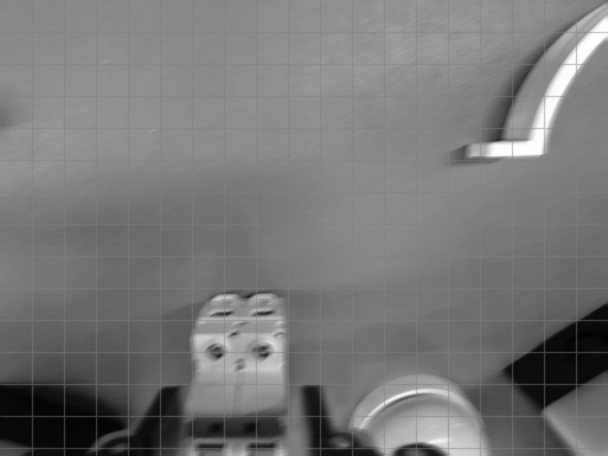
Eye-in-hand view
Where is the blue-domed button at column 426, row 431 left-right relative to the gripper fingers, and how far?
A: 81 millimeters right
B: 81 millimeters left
A
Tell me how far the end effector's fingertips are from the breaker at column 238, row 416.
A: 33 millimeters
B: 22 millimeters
B
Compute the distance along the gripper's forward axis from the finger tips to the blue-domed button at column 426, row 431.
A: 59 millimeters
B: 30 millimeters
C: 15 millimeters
C
